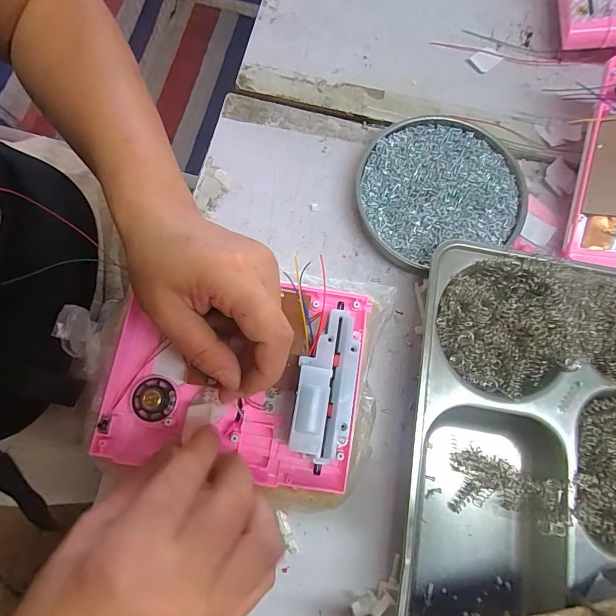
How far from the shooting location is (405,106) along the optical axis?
1.147 feet

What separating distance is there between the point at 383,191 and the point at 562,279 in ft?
0.492

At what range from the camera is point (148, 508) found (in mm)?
164

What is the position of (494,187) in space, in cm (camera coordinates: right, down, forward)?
(15.3, -9.9, 31.8)

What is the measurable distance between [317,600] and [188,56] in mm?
1477

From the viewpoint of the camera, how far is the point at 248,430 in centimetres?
26.0

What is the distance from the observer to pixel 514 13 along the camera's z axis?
1.228ft

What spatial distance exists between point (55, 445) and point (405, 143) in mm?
409

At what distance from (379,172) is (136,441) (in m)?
0.274

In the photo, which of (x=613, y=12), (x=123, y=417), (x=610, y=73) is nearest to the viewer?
(x=123, y=417)

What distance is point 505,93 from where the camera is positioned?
0.357m

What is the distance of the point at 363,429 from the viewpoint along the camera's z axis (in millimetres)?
268

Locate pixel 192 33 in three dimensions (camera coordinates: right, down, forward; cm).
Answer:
(-36.4, -86.5, 122.3)

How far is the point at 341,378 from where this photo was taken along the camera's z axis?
0.828 ft

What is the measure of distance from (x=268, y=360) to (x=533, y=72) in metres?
0.377

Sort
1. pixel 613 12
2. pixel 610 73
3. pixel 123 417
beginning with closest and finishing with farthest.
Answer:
pixel 123 417 → pixel 610 73 → pixel 613 12

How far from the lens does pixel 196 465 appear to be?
187 mm

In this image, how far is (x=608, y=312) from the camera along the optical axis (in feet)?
0.889

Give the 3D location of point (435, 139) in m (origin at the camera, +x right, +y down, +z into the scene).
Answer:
(0.108, -0.144, 0.330)

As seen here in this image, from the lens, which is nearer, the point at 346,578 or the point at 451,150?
the point at 346,578

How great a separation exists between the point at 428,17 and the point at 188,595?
481 mm

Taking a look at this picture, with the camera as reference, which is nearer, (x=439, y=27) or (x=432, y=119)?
(x=432, y=119)
